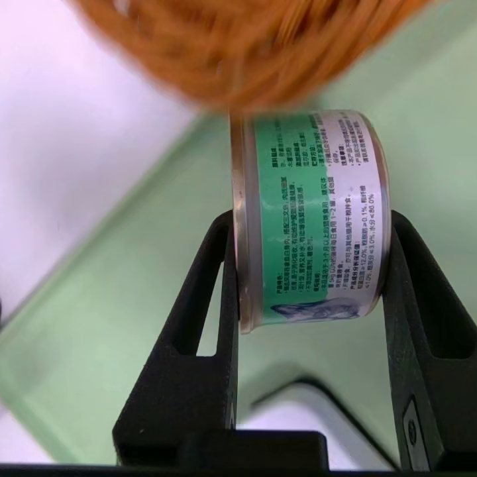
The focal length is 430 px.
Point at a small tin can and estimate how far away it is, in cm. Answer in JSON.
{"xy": [310, 174], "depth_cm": 10.0}
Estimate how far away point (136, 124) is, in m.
0.20
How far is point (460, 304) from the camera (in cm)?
8.5
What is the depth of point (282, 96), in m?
0.09
